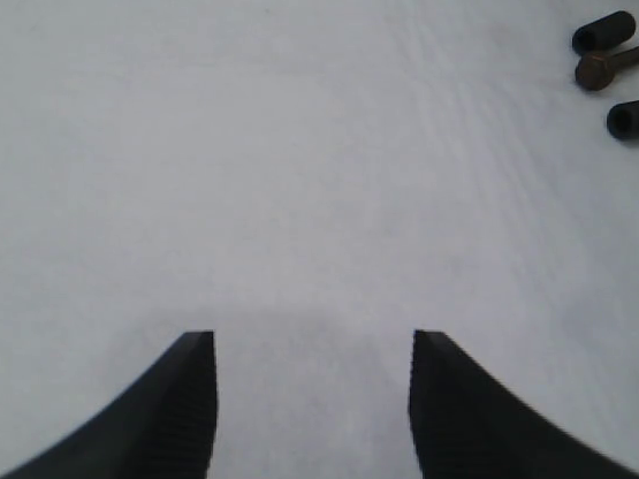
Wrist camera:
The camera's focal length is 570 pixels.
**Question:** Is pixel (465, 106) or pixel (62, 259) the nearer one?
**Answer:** pixel (62, 259)

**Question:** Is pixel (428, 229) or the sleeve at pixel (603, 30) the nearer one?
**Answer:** pixel (428, 229)

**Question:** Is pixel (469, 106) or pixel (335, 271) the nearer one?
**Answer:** pixel (335, 271)

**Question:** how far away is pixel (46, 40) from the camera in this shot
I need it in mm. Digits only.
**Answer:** 267

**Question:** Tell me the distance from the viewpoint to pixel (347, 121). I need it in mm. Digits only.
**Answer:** 268

